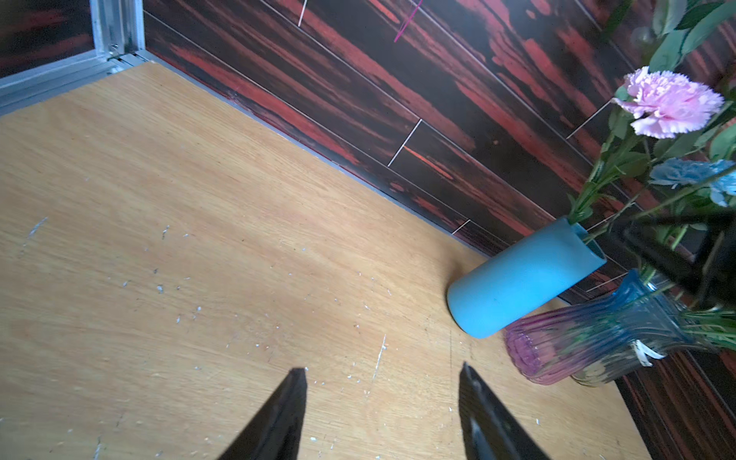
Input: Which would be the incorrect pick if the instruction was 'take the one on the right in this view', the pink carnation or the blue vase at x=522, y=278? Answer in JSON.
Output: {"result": "the blue vase"}
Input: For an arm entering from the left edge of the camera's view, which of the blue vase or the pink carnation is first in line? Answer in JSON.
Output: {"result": "the blue vase"}
